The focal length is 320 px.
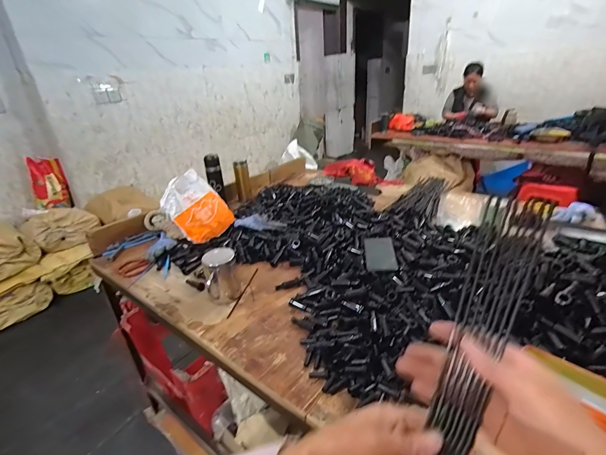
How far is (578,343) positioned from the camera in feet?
1.85

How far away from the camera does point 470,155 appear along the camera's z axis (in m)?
2.20

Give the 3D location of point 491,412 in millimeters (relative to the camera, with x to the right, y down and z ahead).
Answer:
(154, 151, 262)

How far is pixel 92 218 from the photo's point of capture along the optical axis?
2020mm

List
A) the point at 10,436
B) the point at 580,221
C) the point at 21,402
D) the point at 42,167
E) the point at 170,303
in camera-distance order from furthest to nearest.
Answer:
1. the point at 42,167
2. the point at 21,402
3. the point at 10,436
4. the point at 580,221
5. the point at 170,303

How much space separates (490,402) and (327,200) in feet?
3.06

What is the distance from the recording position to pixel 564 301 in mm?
608

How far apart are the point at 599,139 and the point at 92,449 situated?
2820 millimetres

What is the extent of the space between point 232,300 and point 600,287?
0.80m

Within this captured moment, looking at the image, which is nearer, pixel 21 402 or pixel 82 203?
pixel 21 402

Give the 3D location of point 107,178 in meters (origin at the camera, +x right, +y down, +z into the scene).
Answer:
(-1.299, -0.324, 2.131)

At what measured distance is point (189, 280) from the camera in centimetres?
87.7

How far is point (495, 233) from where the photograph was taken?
91.0cm

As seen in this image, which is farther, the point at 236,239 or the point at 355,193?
the point at 355,193

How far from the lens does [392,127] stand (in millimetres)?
2544

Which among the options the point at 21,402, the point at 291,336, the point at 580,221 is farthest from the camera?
the point at 21,402

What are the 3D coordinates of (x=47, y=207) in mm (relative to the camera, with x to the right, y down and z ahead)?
(-1666, -129, 2092)

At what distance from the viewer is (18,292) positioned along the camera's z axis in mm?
1743

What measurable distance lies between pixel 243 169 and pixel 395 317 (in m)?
0.92

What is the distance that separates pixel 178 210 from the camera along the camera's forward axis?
99.5 centimetres

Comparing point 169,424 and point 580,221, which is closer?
point 580,221

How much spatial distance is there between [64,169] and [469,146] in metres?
2.67

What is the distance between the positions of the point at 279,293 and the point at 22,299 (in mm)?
1765
